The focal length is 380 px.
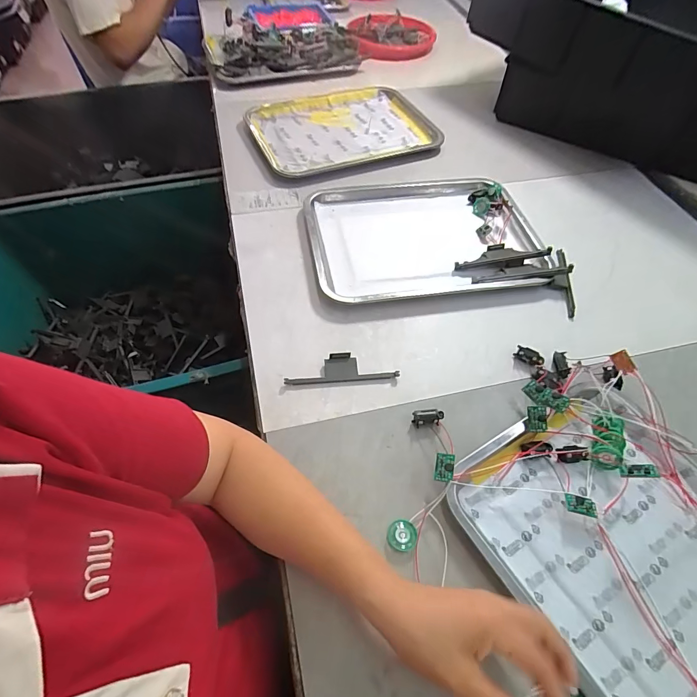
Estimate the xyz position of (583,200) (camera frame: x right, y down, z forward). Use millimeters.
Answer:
(428, -266, 714)

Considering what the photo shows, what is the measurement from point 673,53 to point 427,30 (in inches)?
26.08

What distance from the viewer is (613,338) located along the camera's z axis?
530 millimetres

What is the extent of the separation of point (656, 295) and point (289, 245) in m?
0.55

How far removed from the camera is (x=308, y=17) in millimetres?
1079

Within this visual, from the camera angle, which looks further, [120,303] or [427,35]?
[427,35]

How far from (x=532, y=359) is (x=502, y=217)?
29.5 cm

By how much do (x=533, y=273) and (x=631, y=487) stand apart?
0.31 m

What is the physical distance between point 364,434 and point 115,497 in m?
0.26

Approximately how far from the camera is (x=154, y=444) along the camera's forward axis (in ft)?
0.87

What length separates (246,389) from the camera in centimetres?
54.1

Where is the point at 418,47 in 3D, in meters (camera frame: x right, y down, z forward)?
(0.180, -0.768, 1.030)

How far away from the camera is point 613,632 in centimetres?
31.8

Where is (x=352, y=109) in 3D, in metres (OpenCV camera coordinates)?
(0.009, -0.513, 0.858)

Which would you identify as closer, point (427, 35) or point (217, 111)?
point (217, 111)

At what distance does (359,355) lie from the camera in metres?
0.48

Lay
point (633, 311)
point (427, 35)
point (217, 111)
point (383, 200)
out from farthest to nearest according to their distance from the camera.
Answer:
point (427, 35) > point (217, 111) > point (383, 200) > point (633, 311)

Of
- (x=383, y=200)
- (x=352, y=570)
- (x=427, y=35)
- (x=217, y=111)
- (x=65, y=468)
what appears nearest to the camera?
(x=65, y=468)

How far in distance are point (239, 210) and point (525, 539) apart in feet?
2.06

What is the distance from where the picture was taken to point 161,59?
1.15m

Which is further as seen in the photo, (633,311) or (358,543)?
(633,311)

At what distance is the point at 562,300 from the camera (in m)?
0.56

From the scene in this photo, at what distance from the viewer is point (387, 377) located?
18.24 inches
